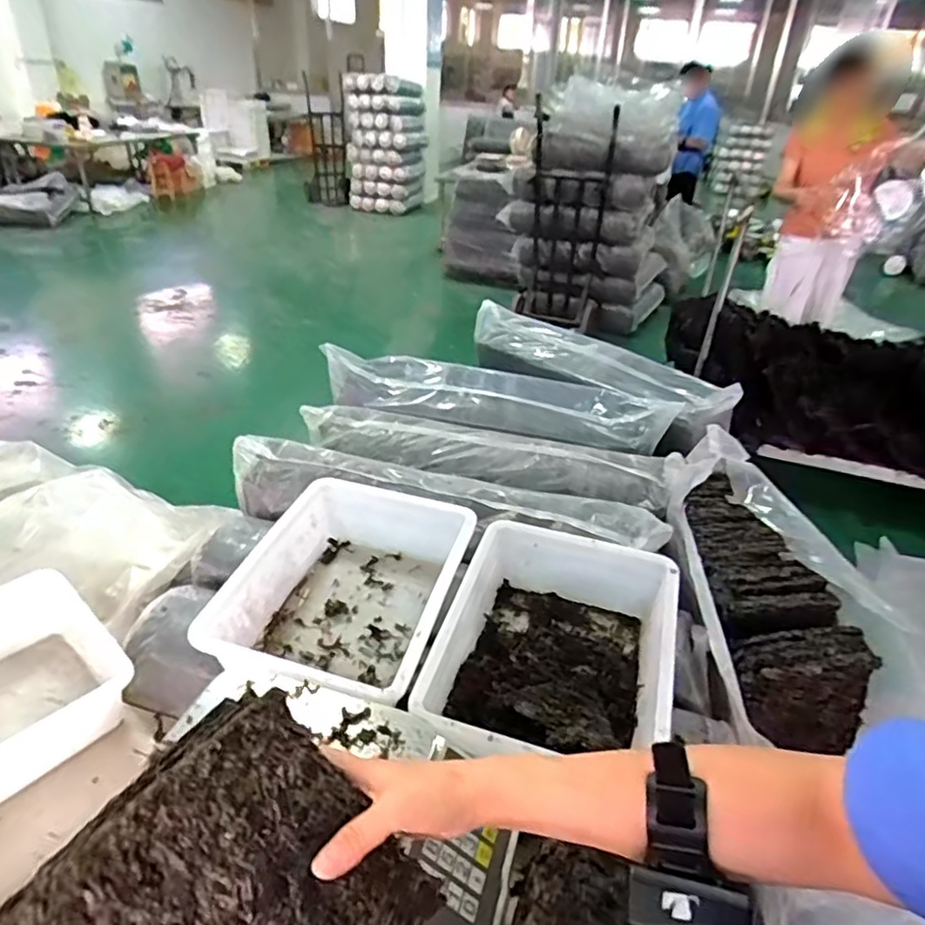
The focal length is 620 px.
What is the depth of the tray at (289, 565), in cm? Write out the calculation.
Edge pixels: (200, 612), (420, 661)
True size ≈ 32.2 cm
Apparent size = sqrt((420 - 200)^2 + (661 - 612)^2) = 225 px
Distance from the camera = focal length * true size / apparent size = 620 * 32.2 / 225 = 88.7 cm
